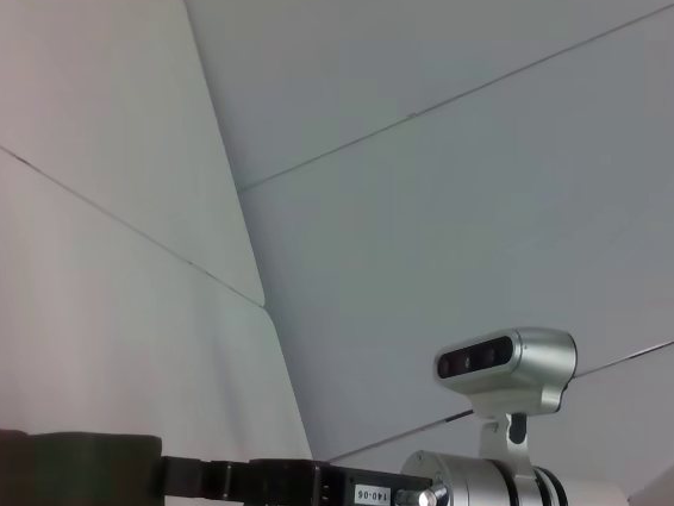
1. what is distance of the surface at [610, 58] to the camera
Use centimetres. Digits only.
89.0
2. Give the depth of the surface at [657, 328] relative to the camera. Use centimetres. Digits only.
80.8
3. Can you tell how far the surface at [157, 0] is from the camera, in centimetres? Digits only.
93.7
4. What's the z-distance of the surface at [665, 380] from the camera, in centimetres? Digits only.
79.5
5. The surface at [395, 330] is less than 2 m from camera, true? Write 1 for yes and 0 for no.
1
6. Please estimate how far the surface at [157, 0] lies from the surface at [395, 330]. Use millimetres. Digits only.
519
